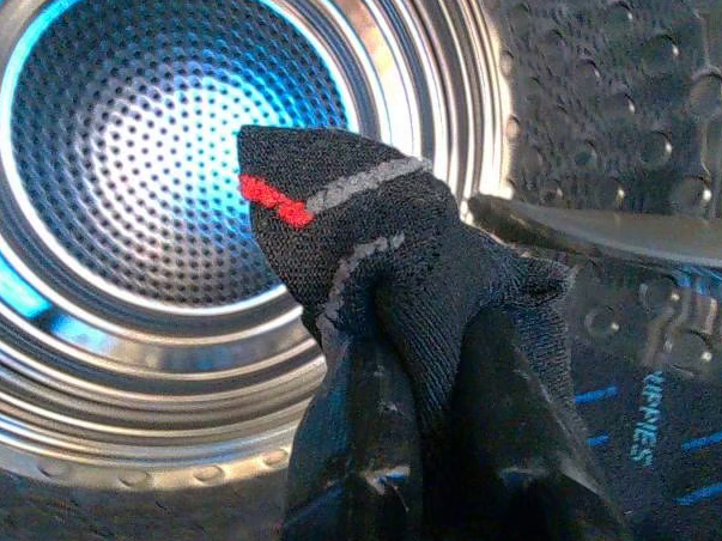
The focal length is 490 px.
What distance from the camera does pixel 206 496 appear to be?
397 millimetres

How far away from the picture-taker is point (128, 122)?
0.453 metres

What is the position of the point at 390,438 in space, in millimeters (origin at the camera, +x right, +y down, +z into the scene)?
(4, 20, 57)

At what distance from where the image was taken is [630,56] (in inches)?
13.45

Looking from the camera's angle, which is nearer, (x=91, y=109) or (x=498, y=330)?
(x=498, y=330)

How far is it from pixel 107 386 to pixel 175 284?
4.35 inches

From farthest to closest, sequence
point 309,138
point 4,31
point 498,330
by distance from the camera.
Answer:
point 4,31 → point 309,138 → point 498,330

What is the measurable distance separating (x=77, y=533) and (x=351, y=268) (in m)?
0.355

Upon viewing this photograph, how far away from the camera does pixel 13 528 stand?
308mm

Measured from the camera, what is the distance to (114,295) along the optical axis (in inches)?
18.56

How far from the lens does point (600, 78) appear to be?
1.249ft

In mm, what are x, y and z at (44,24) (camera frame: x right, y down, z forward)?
(-257, -200, 402)

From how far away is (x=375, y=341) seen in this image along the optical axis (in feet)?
0.236

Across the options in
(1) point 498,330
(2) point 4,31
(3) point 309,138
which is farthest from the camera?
(2) point 4,31

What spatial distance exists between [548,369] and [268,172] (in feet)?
0.202

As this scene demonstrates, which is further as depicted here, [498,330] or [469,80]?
[469,80]

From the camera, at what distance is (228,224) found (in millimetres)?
491

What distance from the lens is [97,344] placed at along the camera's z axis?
45.9cm

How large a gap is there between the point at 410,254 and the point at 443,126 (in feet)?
1.508

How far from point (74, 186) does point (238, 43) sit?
202mm

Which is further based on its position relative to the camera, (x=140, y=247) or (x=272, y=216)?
(x=140, y=247)

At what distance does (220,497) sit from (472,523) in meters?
0.391

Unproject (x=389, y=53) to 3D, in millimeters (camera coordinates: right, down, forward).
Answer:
(29, -219, 493)
